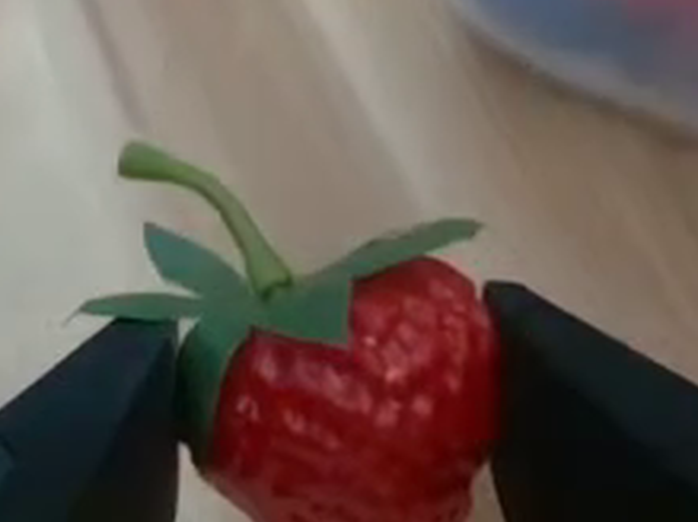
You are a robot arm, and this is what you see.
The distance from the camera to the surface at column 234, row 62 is 16.7 cm.
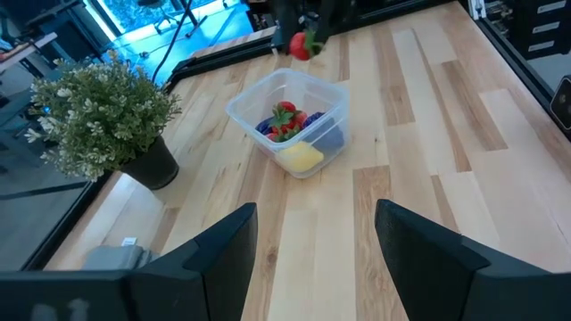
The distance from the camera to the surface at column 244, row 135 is 52.4 cm.
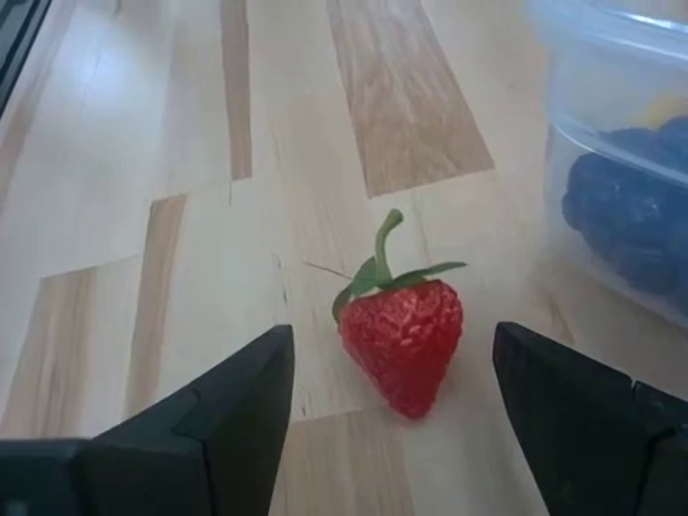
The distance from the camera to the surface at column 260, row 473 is 7.9 cm.
